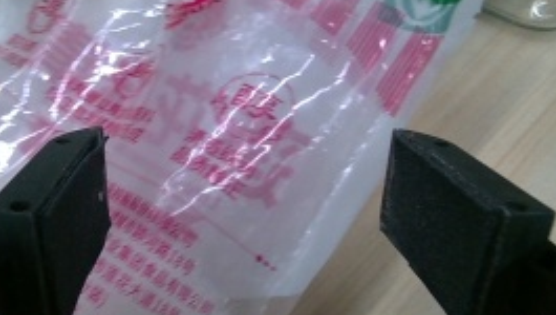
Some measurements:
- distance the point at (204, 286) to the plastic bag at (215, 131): 3.6cm
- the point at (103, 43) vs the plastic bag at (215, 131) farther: The point at (103, 43)
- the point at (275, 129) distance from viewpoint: 11.3cm
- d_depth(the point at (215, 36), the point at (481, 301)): 5.9cm
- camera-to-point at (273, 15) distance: 12.7cm
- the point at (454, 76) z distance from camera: 16.3cm
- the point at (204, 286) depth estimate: 10.1cm
